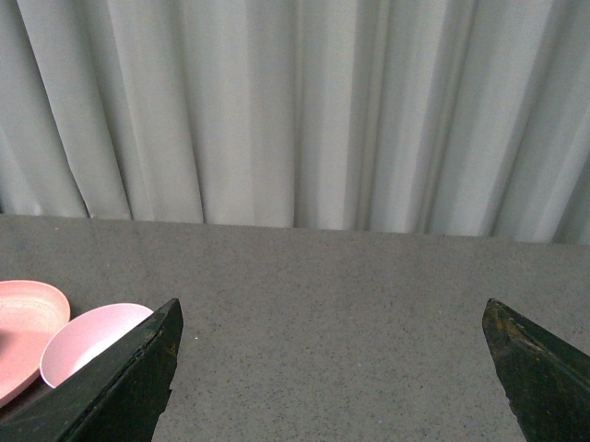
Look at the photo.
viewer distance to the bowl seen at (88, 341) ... 43.2 cm
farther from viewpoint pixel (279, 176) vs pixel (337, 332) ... pixel (279, 176)
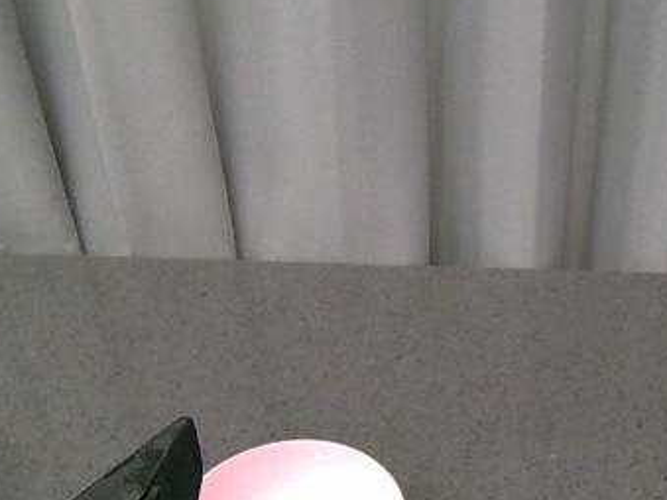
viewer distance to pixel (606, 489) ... 45.7 cm
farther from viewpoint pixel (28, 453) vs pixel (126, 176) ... pixel (126, 176)
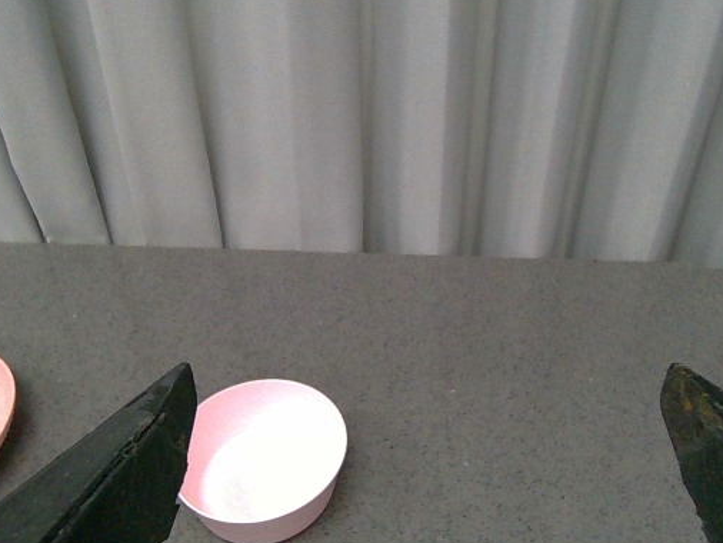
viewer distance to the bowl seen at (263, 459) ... 44.9 cm
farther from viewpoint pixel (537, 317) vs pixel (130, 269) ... pixel (130, 269)
